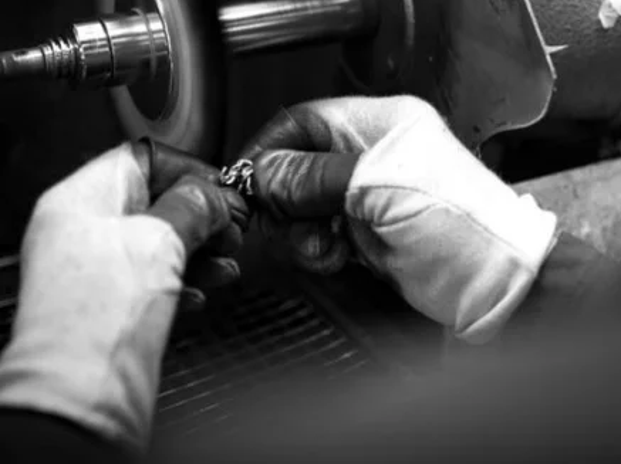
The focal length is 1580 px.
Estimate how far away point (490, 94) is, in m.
1.01
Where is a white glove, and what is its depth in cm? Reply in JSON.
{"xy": [404, 207], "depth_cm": 90.0}
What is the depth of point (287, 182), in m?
0.92
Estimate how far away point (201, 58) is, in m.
1.03
